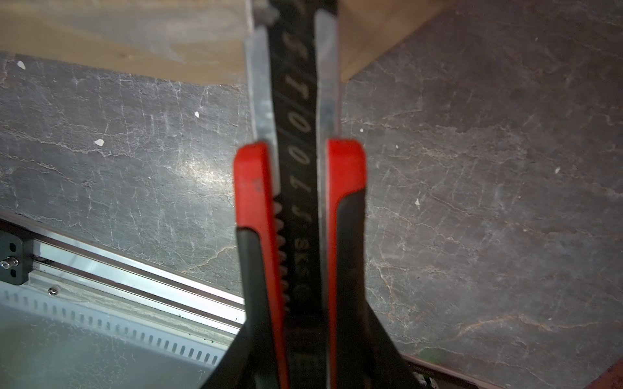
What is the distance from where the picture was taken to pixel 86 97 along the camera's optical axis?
20.0cm

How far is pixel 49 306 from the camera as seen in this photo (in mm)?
275

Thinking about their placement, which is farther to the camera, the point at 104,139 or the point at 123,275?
the point at 123,275

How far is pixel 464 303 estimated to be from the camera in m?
0.27

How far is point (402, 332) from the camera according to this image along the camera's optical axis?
0.29m

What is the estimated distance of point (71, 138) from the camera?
0.695 feet

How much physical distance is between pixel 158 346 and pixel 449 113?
1.430 feet

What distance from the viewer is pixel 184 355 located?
0.30 metres

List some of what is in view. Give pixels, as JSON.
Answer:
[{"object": "express box", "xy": [117, 37]}]

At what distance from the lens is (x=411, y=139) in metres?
0.21

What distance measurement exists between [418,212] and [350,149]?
220mm

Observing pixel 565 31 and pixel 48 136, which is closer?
pixel 565 31

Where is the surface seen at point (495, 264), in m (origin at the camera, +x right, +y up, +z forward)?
(0.220, -0.082, 0.255)

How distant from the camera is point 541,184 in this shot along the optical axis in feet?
0.74

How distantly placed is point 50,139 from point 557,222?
0.53 meters

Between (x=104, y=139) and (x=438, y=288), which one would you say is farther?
(x=438, y=288)

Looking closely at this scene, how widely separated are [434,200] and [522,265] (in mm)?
141

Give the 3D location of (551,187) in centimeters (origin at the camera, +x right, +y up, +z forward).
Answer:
(25.2, 0.1, 22.6)
